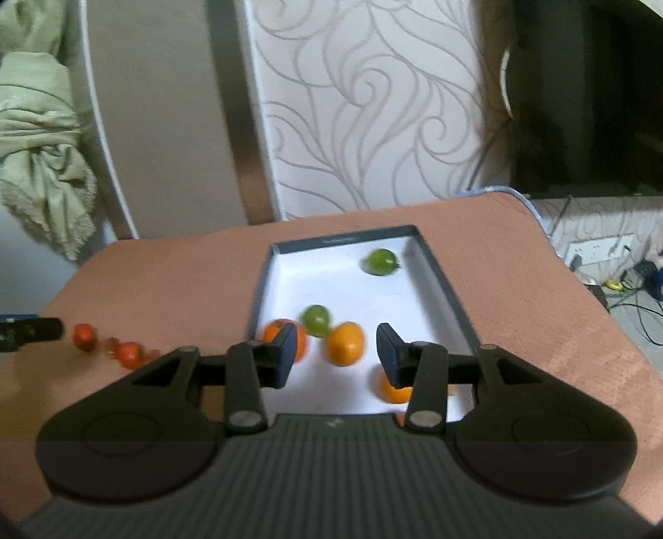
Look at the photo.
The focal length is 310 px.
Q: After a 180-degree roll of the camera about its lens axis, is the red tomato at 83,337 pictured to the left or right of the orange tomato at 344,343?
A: right
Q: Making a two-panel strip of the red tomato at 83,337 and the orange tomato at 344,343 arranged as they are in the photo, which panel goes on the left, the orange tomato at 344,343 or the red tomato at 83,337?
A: the red tomato
